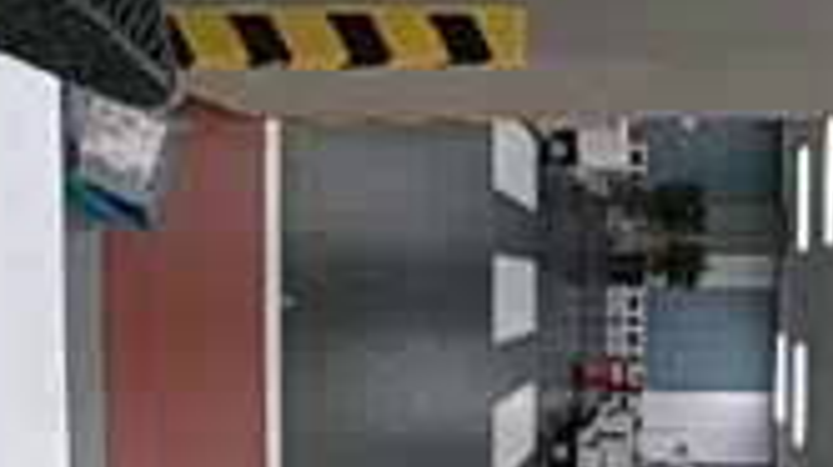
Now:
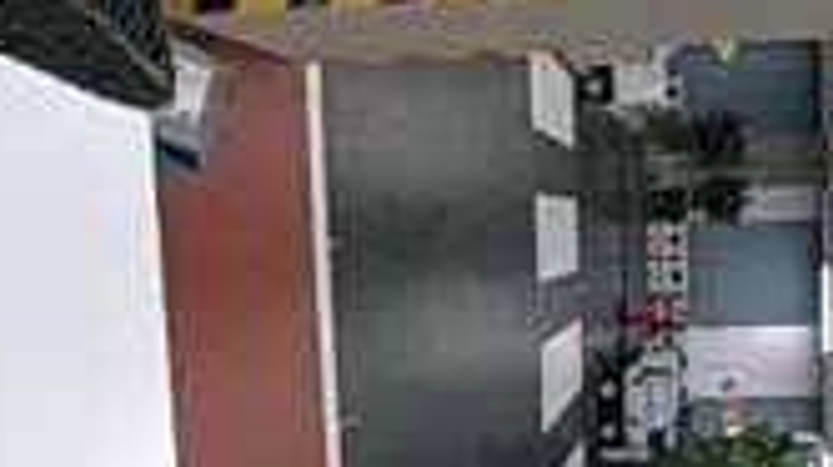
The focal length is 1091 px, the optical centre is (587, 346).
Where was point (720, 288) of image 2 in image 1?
[677, 353]
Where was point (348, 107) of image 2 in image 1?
[306, 166]
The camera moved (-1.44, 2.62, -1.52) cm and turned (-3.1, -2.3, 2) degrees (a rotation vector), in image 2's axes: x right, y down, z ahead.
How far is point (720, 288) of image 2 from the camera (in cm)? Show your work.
Same point in image 1: (677, 353)
Lens distortion: small
Without the rotation = (677, 353) rotated by (3.1, 2.3, -2) degrees = (721, 290)
Disparity in y = 290 − 288 = 2 px, too small to triangulate
Estimated depth ≈ 1134.4 cm
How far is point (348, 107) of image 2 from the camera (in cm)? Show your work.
Same point in image 1: (306, 166)
Lens distortion: small
Without the rotation = (306, 166) rotated by (3.1, 2.3, -2) degrees = (343, 116)
Disparity in y = 116 − 107 = 9 px, too small to triangulate
Estimated depth ≈ 334.0 cm
